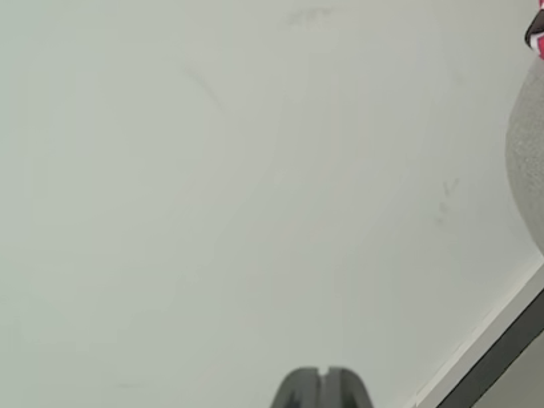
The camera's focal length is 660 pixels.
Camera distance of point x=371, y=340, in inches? 29.0
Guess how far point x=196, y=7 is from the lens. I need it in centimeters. 62.3
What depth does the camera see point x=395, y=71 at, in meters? 0.651
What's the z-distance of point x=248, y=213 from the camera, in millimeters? 682
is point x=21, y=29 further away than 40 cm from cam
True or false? True.
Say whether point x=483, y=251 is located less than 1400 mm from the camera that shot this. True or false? True.
